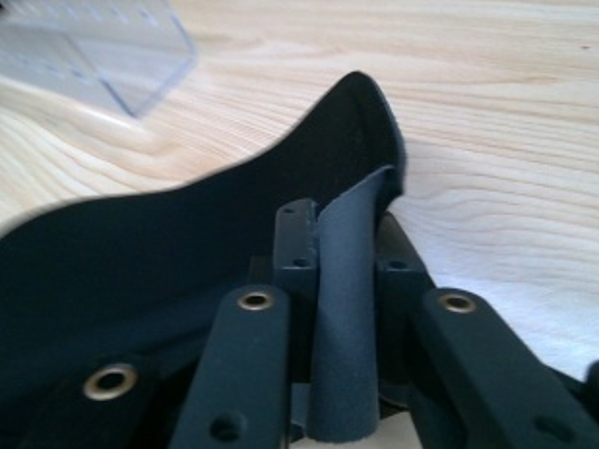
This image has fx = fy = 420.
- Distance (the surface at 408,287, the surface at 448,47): 18 centimetres
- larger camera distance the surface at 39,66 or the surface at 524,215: the surface at 39,66
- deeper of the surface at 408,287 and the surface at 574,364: the surface at 574,364
